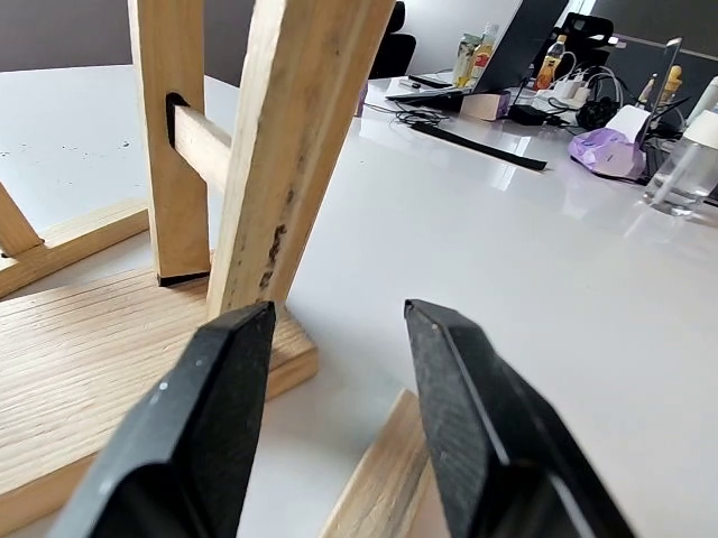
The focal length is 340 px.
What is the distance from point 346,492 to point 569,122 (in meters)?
1.119

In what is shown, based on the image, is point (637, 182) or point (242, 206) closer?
point (242, 206)

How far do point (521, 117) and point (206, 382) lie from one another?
3.468ft

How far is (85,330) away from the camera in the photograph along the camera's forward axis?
0.620ft

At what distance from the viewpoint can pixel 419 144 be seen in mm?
644

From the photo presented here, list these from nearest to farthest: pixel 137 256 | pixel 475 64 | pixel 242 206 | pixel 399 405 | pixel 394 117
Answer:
pixel 242 206
pixel 399 405
pixel 137 256
pixel 394 117
pixel 475 64

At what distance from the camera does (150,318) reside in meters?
0.207

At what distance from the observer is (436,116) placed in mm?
814

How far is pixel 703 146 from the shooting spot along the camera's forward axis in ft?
1.630

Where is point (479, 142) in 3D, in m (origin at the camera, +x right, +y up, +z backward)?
(0.263, 0.302, -0.707)

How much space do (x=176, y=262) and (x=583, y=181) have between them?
683 mm

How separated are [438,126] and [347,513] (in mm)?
784

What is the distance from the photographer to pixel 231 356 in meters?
0.070

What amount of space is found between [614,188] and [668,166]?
0.259 feet

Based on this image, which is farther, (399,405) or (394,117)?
(394,117)

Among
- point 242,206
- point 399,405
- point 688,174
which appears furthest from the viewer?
point 688,174

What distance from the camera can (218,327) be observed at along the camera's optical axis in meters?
0.076

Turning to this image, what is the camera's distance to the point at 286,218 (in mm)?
137

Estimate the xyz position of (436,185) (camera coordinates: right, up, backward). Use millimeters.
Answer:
(125, 153, -505)

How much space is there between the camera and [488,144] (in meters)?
0.709

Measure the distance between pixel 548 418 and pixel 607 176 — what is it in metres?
0.798

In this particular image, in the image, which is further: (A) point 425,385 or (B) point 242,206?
(B) point 242,206

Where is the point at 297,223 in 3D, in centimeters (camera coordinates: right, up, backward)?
(-2.3, 2.7, -14.3)
